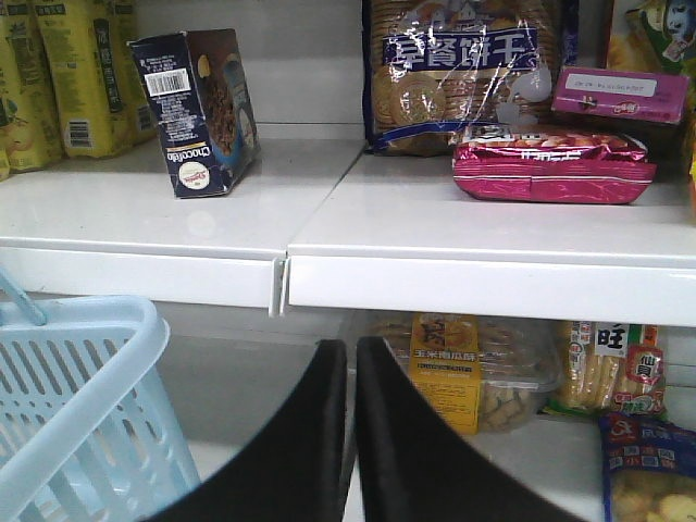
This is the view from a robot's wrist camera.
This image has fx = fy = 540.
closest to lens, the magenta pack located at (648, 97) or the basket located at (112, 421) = The basket
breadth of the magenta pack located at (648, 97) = 3 centimeters
